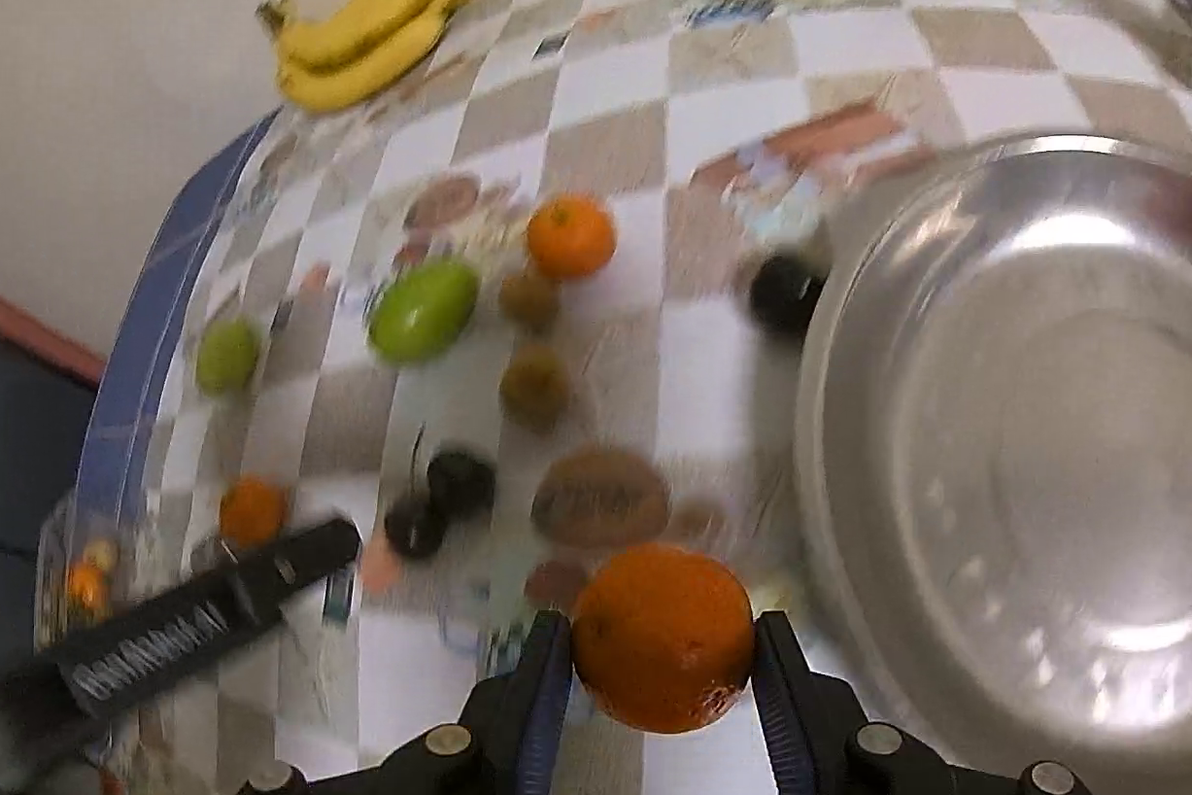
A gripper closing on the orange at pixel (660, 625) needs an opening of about 3.5 centimeters.
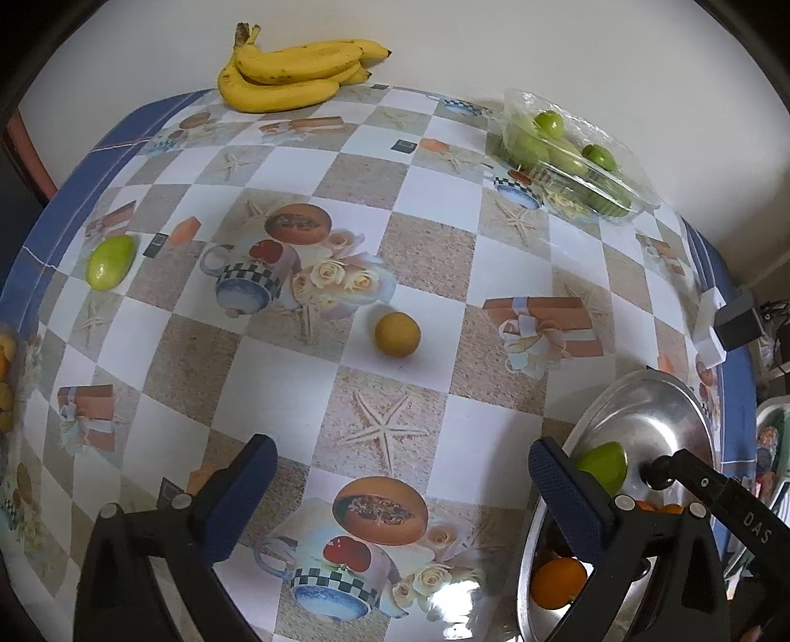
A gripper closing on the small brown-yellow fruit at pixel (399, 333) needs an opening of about 2.5 centimeters.
